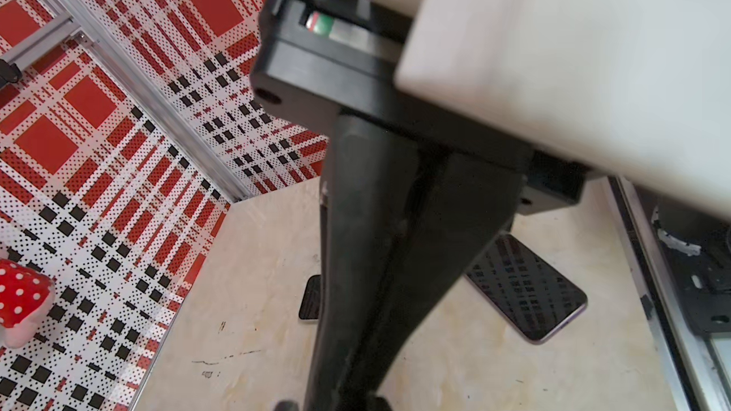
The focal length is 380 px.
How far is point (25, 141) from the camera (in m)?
0.615
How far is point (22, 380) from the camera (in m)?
0.564
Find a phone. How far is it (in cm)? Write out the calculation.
Pixel: (538, 299)
Edges: (501, 312), (548, 264)
Size in pixels = √((548 - 501)² + (312 - 264)²) = 67 px
Physical size ≈ 7.0 cm
Depth = focal length × physical size / size in pixels = 380 × 7.0 / 67 = 39.7 cm
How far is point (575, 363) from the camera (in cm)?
34.7
